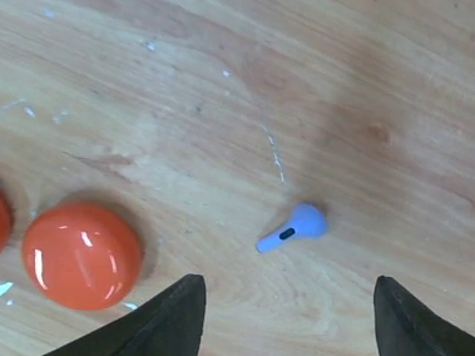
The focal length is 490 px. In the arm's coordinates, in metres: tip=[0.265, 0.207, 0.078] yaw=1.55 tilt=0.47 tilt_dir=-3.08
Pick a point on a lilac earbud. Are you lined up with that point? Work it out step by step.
Lilac earbud: pixel (306, 222)
Spot straight below the gripper: (299, 221)
Error right in the picture ≈ 0.003 m
Error up in the picture ≈ -0.001 m
Picture right, in the arm's axes = (cos(yaw), sin(yaw)) = (cos(1.55), sin(1.55)) = (0.021, 1.000)
Picture up, in the arm's axes = (-sin(yaw), cos(yaw)) = (-1.000, 0.021)
Move = error right × picture right + error up × picture up = 0.003 × (0.021, 1.000) + (-0.001) × (-1.000, 0.021) = (0.001, 0.003) m
New position = tip + move = (0.265, 0.207) + (0.001, 0.003) = (0.266, 0.210) m
Distance to move = √(0.001² + 0.003²) = 0.003 m
Lined up (within 0.02 m)? 0.003 < 0.02, so yes
